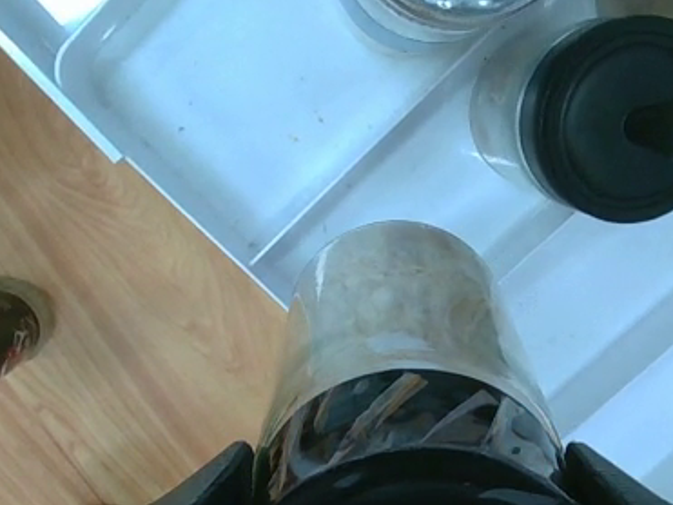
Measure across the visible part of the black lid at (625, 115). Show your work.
Physical span ≈ 6.0 cm
Edges: (625, 19), (625, 222)
Span in pixels = 222 - 19 = 203 px
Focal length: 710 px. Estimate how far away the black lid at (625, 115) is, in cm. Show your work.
Depth = focal length · physical span / span in pixels = 710 · 6.0 / 203 = 21.0 cm
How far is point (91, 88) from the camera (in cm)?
28.3
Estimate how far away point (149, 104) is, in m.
0.294
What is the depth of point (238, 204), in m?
0.313
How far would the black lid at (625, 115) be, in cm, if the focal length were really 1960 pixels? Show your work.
Depth = focal length · physical span / span in pixels = 1960 · 6.0 / 203 = 57.9 cm
